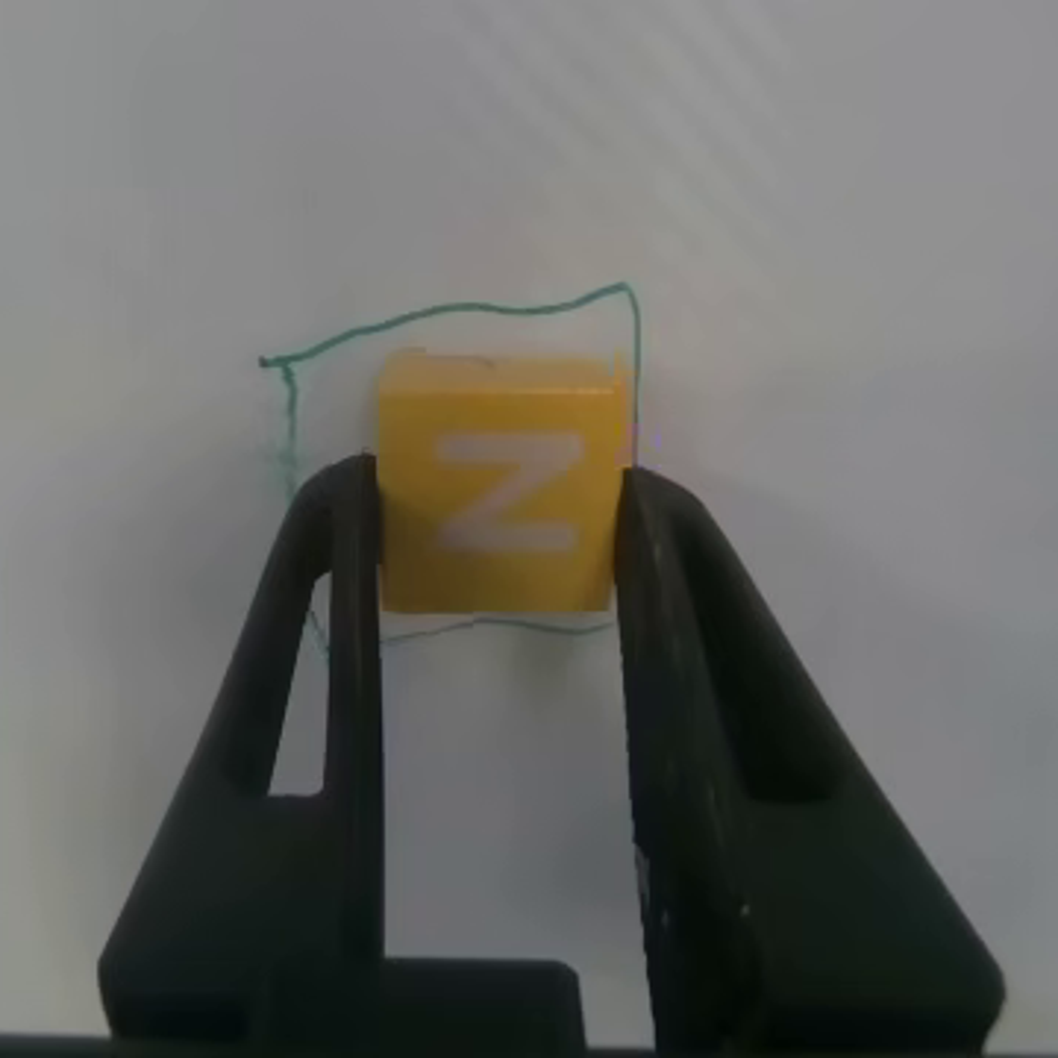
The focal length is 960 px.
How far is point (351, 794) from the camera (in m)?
0.081
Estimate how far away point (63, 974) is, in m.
0.172
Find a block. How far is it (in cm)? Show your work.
Pixel: (501, 451)
Edges: (380, 481), (618, 481)
Apparent size = 618 - 380 = 238 px
Actual size ≈ 2.9 cm
Depth = focal length · actual size / apparent size = 960 · 2.9 / 238 = 11.7 cm
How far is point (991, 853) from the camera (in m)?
0.161
